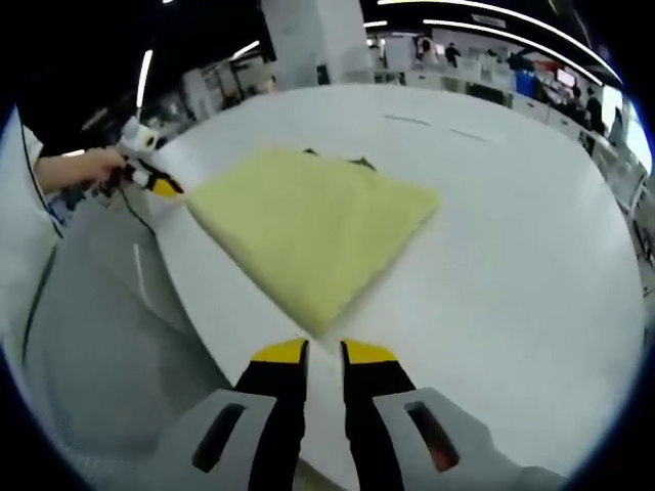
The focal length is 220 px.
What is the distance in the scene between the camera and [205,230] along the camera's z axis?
288 millimetres

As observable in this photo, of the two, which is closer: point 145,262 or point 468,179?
point 468,179

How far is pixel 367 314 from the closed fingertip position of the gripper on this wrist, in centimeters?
4.3

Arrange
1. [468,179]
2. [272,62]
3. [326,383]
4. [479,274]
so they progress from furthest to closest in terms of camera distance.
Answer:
[272,62] → [468,179] → [479,274] → [326,383]

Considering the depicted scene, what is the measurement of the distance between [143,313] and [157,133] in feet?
1.129

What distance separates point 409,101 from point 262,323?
76.5cm

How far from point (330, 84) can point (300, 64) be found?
1.912 ft

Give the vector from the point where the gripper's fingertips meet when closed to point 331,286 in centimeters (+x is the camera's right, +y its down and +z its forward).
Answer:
(-0.6, -2.4, 3.8)

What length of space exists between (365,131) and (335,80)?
8.440 feet

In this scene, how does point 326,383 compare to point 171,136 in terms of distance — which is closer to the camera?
point 326,383

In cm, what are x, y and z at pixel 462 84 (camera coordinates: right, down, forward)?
(190.8, -224.1, 192.0)

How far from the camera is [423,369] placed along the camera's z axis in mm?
124

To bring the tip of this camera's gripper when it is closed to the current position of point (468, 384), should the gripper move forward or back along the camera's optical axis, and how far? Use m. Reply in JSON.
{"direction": "back", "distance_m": 0.022}

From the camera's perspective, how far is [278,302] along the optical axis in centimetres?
18.4

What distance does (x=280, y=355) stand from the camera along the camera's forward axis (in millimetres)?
93

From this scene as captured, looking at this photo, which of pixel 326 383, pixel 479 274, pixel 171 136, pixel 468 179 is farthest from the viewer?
pixel 171 136

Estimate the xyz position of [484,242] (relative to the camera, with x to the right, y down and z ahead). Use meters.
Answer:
(0.164, -0.003, 0.179)

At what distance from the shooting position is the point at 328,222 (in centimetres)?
22.5

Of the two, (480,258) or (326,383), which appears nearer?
(326,383)

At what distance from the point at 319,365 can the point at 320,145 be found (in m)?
0.385

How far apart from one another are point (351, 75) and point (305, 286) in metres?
3.031

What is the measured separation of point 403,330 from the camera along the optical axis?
148 millimetres

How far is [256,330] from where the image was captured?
17.2 centimetres

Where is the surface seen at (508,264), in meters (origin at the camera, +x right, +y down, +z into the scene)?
(0.180, 0.018, 0.156)

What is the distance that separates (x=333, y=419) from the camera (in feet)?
0.373

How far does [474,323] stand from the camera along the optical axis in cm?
13.4

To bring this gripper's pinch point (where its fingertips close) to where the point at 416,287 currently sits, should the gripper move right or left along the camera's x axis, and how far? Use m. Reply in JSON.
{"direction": "right", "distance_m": 0.065}
